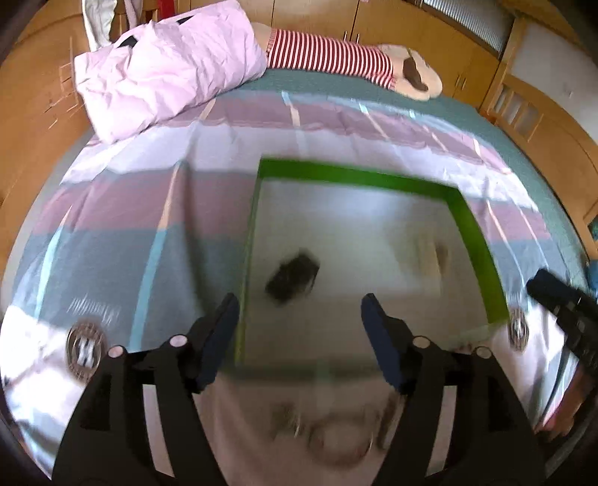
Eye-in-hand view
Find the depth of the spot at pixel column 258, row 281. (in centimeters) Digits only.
23.3
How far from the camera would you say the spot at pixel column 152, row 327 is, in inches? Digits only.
7.3
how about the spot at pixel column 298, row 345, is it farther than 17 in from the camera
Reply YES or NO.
NO.
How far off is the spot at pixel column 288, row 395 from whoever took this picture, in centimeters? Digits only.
17.2
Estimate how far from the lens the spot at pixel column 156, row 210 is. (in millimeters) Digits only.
266
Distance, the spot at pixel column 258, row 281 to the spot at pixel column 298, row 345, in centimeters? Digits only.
7.7
